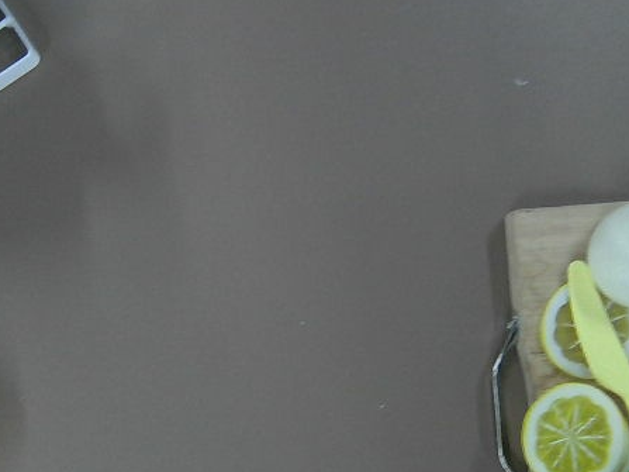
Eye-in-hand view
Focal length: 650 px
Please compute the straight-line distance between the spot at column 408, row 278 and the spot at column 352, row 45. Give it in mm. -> 148 mm
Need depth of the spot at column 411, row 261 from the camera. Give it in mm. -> 399 mm
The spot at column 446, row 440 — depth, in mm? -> 387 mm
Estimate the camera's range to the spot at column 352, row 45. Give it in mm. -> 414 mm
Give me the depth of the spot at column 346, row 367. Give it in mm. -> 389 mm
